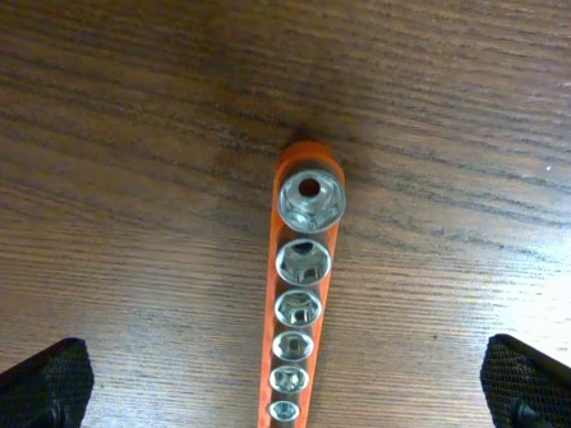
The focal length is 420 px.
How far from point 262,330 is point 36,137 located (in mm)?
89

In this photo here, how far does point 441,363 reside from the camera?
0.469 ft

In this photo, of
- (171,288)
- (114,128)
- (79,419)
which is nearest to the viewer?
(79,419)

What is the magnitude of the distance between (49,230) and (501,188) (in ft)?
0.44

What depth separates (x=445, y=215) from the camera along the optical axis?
0.12m

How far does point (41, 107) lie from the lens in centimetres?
11.1

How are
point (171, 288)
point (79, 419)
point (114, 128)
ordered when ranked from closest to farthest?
point (79, 419), point (114, 128), point (171, 288)

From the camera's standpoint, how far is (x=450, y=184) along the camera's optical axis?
0.12m

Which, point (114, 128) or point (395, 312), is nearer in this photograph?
point (114, 128)

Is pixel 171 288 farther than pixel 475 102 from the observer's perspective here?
Yes

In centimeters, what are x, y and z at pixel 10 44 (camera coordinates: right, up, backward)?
(-7.0, 4.3, -10.5)

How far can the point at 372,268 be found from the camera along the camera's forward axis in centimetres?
12.8

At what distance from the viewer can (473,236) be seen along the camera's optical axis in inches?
4.82

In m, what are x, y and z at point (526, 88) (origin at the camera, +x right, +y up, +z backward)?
(0.062, 0.032, -0.105)

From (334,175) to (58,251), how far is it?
91 millimetres

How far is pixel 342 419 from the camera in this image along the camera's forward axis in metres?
0.16

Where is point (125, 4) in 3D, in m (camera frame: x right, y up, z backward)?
(-0.039, 0.051, -0.100)

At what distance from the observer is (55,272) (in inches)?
5.24

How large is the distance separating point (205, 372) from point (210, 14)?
11.6 cm

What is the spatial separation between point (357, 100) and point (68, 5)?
0.246 ft

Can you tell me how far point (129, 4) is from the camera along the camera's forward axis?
0.10 m

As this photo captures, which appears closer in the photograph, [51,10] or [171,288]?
[51,10]

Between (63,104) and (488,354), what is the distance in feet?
0.41
